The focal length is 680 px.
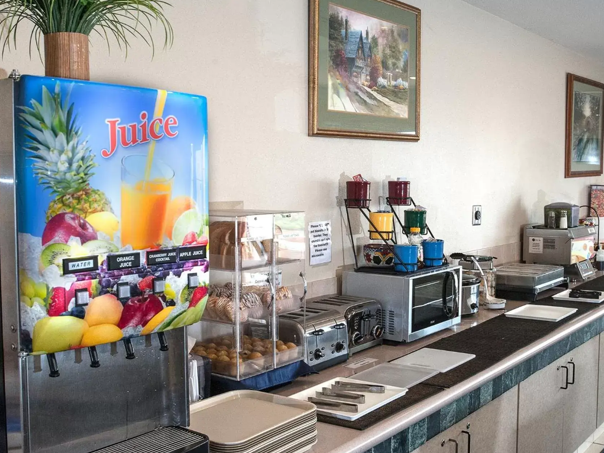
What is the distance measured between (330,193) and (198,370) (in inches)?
46.6

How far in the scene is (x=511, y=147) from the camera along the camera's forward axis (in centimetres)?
415

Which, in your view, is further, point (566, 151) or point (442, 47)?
point (566, 151)

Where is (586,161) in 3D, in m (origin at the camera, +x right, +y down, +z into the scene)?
(2.22, -0.51, 5.27)

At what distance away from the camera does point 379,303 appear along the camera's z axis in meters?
2.57

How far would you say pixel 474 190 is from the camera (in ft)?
12.4

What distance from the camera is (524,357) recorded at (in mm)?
2350

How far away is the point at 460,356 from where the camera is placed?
2330 millimetres

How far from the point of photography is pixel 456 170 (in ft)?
11.7

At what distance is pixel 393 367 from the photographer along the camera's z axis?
2.21m

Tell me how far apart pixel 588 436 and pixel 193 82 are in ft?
7.94

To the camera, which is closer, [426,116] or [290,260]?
[290,260]

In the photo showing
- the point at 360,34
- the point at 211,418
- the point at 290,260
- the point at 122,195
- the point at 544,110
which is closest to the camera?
the point at 122,195

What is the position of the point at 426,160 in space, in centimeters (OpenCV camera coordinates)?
(60, -32, 331)

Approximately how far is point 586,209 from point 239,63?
3959 mm

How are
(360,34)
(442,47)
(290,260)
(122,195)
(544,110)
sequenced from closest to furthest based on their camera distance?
(122,195) → (290,260) → (360,34) → (442,47) → (544,110)

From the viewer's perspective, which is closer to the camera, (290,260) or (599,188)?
(290,260)

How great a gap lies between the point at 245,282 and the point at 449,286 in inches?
46.2

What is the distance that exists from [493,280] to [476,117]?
968mm

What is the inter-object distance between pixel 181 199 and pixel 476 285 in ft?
6.76

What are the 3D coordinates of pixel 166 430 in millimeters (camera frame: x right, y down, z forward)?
(-268, 405, 1365)

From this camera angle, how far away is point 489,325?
2.85 meters

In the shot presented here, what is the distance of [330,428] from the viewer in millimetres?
1682
